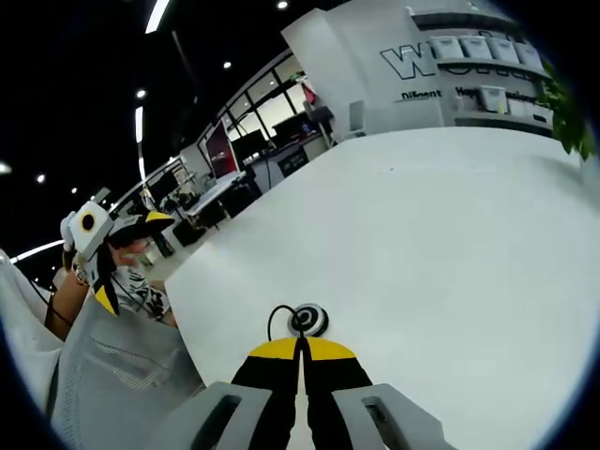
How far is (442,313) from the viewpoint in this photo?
149 millimetres

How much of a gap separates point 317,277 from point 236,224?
1.365ft

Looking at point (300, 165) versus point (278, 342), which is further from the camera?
point (300, 165)

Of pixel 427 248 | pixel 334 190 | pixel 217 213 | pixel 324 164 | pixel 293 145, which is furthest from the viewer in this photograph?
pixel 217 213

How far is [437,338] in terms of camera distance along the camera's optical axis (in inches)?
5.21

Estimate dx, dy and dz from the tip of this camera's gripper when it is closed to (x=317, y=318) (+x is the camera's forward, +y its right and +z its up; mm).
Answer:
(67, 11, -20)

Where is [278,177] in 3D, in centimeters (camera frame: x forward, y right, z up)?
(223.4, -27.4, 71.8)

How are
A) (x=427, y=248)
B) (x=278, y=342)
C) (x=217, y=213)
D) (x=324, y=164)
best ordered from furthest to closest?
(x=217, y=213), (x=324, y=164), (x=427, y=248), (x=278, y=342)

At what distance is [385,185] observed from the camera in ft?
1.327

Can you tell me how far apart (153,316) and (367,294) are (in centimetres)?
69.9

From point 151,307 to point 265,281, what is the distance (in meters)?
0.550

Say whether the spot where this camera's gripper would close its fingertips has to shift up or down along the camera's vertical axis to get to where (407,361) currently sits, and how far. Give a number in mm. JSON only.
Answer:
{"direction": "down", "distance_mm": 45}

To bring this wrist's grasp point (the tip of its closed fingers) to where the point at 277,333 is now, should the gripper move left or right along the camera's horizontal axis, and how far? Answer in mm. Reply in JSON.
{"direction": "left", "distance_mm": 34}

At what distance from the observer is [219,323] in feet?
0.880

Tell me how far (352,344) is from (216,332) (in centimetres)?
20.2

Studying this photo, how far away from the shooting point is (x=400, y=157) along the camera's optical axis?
50.9cm

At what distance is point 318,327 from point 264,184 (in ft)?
7.464

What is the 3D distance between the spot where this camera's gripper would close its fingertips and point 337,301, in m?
0.105

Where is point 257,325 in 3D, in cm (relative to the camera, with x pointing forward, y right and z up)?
(24.0, -5.9, -11.5)

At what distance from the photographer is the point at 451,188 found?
292 mm

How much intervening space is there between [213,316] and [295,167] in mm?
2209

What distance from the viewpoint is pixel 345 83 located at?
178.7 centimetres

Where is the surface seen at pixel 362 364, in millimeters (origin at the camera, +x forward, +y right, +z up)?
(149, 55, -114)

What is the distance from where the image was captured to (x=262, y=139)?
8.789 feet

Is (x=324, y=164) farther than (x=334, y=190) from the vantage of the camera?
Yes

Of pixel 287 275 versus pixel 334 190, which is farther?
pixel 334 190

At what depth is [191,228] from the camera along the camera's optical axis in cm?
351.0
